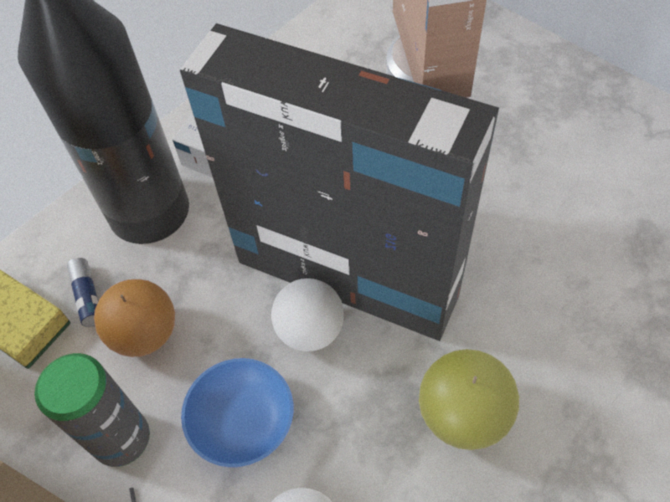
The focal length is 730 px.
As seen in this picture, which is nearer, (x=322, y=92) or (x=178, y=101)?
(x=322, y=92)

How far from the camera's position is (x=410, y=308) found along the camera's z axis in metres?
0.660

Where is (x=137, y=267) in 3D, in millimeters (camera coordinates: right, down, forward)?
(-202, 17, 749)

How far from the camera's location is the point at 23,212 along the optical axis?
1.641 meters

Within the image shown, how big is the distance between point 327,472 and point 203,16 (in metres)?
1.589

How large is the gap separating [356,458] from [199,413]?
14.5 cm

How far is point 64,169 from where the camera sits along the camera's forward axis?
170.0 cm

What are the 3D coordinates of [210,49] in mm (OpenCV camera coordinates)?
(-89, -144, 524)

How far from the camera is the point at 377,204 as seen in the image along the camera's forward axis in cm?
54.5

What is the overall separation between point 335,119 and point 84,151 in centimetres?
26.5

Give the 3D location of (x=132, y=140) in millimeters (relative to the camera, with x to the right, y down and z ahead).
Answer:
(-177, -96, 640)

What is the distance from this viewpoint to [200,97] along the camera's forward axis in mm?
532

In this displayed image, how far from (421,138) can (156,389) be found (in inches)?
14.30

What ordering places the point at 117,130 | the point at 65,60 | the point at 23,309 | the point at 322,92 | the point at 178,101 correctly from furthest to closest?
the point at 178,101 > the point at 23,309 > the point at 117,130 > the point at 65,60 > the point at 322,92

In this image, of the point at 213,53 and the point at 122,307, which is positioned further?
the point at 122,307

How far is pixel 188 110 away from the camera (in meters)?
0.858

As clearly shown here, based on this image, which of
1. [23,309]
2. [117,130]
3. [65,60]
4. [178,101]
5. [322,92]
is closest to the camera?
[322,92]

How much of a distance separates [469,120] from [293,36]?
1.615 ft

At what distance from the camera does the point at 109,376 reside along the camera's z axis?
0.559 meters

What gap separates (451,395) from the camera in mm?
587

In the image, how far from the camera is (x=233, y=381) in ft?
2.199

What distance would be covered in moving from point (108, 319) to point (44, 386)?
11.6cm
